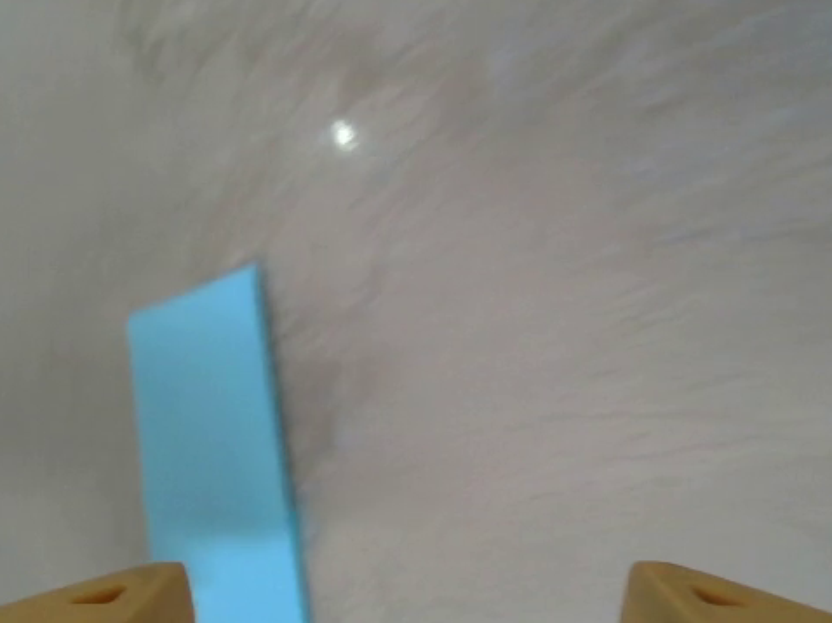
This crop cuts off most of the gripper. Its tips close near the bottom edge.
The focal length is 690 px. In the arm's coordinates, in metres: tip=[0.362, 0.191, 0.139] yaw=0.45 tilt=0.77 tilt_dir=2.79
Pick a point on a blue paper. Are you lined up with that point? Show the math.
Blue paper: at (220, 512)
Spot straight below the gripper: (654, 485)
Offset right in the picture: about -0.186 m
Offset up in the picture: about -0.027 m
Picture right, in the arm's axes = (cos(yaw), sin(yaw)) = (cos(0.45), sin(0.45)) = (0.900, 0.435)
Picture up, in the arm's axes = (-sin(yaw), cos(yaw)) = (-0.435, 0.900)
Move = offset right * picture right + offset up * picture up = -0.186 * (0.900, 0.435) + (-0.027) * (-0.435, 0.900) = (-0.156, -0.105) m
New position = tip + move = (0.362, 0.191) + (-0.156, -0.105) = (0.206, 0.086) m
Length of the move = sqrt((-0.156)^2 + (-0.105)^2) = 0.188 m
Lined up (within 0.02 m)? 0.188 >= 0.02, so no
